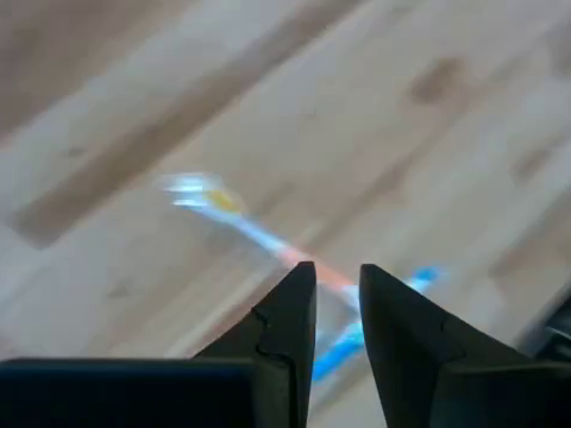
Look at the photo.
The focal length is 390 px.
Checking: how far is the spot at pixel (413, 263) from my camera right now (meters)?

0.278

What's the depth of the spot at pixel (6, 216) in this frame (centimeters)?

16.9

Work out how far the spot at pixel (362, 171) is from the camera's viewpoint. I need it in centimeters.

23.9

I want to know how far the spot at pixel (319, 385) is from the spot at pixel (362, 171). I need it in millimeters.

153

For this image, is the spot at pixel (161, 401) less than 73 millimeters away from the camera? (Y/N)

Y

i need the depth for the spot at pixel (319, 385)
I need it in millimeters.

270

